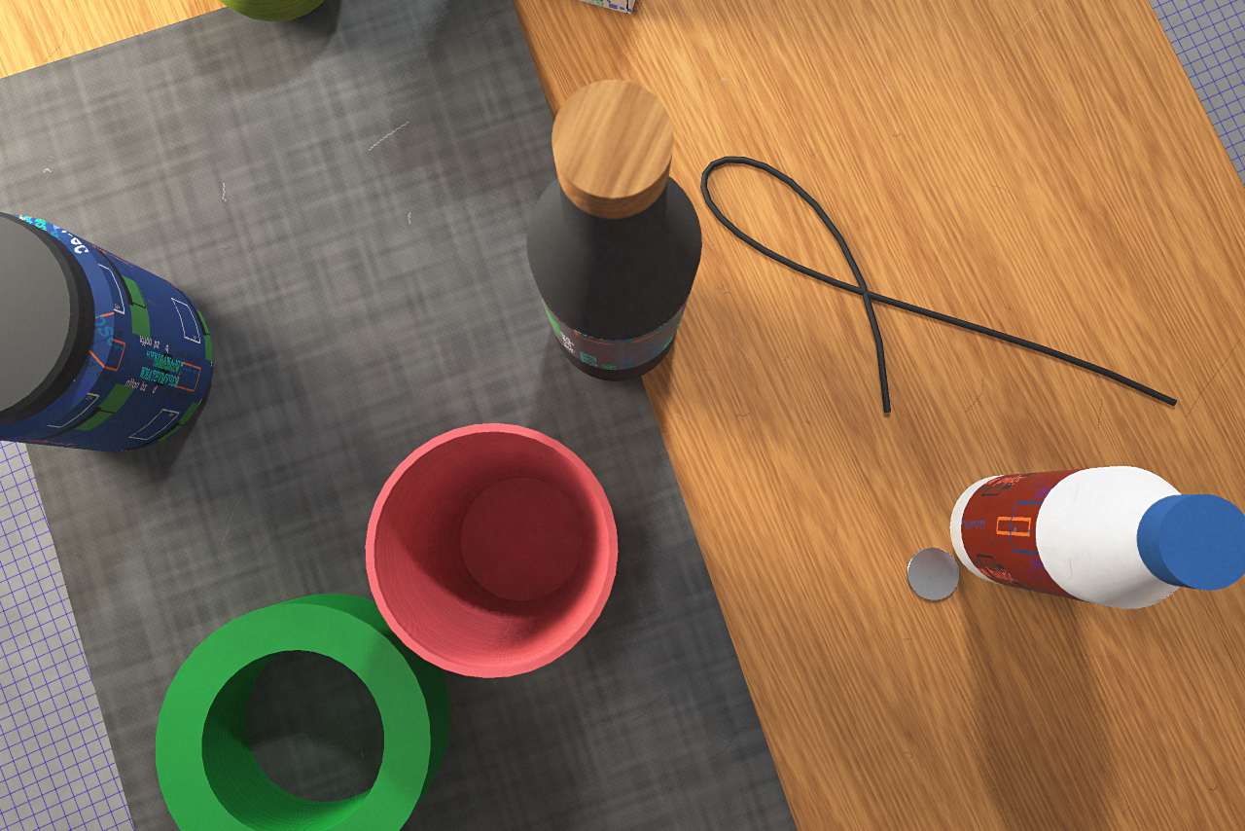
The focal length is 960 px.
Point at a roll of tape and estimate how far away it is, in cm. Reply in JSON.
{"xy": [216, 736], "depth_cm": 41.4}
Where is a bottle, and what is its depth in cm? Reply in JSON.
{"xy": [614, 233], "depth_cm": 26.5}
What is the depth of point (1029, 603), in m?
0.456
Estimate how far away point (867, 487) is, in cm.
46.1
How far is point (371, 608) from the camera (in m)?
0.434
